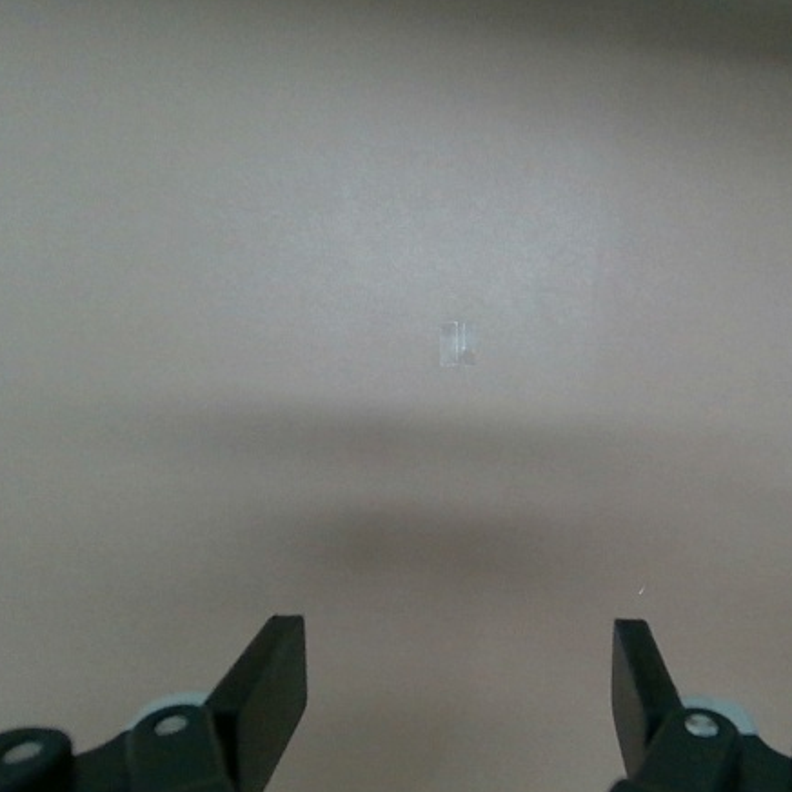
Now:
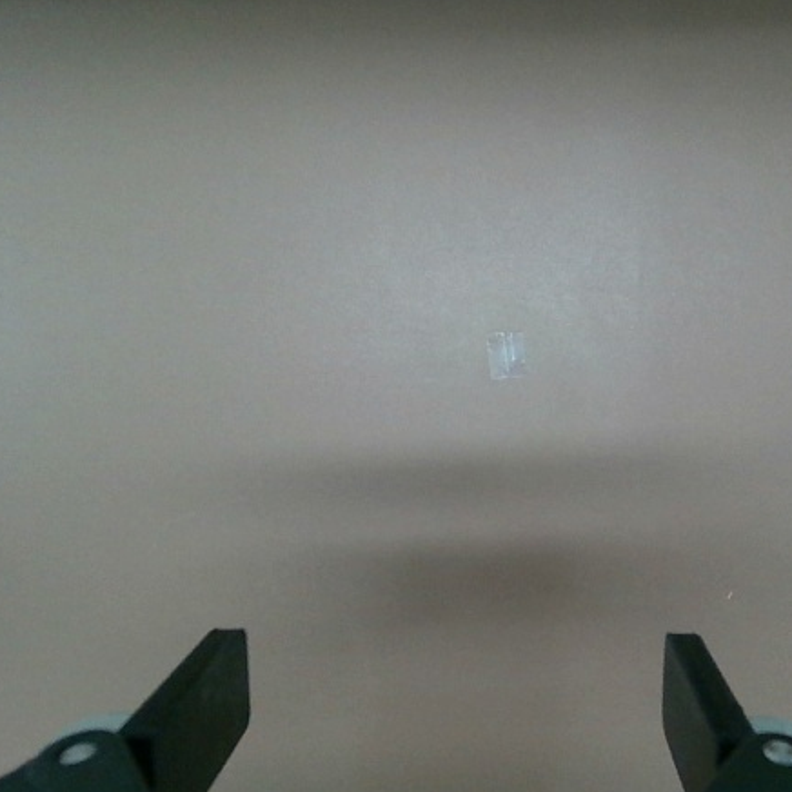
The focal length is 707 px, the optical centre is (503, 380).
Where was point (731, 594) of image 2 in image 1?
[642, 590]
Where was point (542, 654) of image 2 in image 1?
[460, 631]
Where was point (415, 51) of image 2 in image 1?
[400, 32]
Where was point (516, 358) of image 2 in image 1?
[467, 348]
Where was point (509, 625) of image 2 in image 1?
[431, 602]
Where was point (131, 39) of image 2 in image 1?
out of view
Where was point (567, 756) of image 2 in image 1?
[473, 728]
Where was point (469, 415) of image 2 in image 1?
[415, 397]
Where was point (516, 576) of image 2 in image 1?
[443, 556]
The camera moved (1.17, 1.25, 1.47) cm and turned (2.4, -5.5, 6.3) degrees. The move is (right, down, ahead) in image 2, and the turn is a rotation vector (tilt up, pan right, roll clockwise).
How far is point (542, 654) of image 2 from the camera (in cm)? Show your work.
Same point in image 1: (460, 631)
Lens distortion: small
Without the rotation = (460, 631) rotated by (-2.4, 5.5, -6.3) degrees = (558, 665)
Shift in x = 558 − 542 = 16 px
Pixels from centre = 558 − 503 = 55 px
Depth = (focal length × move right − pixels from centre × move ahead) ÷ shift = (707 × 1.17 − 55 × 1.47) ÷ 16 = (827.19 − 80.85) ÷ 16 = 746.34 ÷ 16 = 46.6 cm
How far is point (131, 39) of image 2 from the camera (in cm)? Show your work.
Same point in image 1: out of view, so can't triangulate
Depth by eye ≈ 46.0 cm
